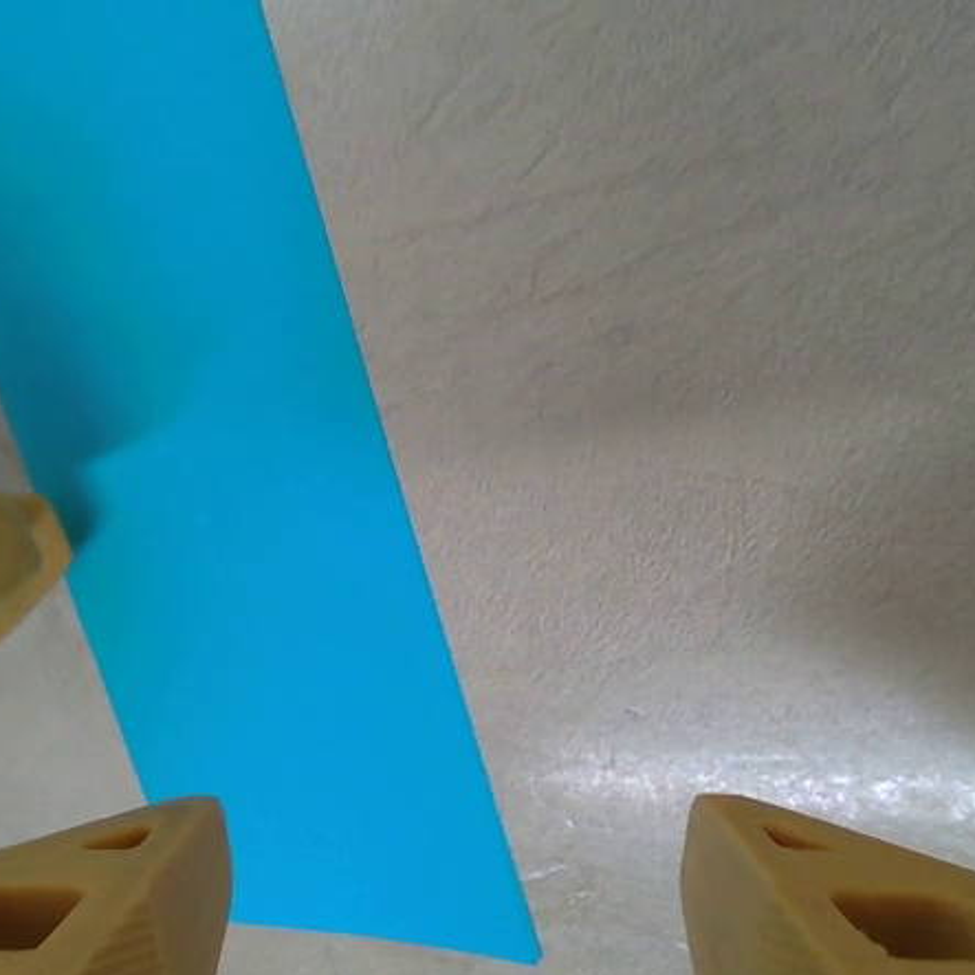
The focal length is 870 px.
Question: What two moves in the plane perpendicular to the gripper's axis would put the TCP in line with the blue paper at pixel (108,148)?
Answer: 6.4 centimetres to the left / 6.3 centimetres up.

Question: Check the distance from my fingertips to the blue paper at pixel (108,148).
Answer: 13.4 centimetres.

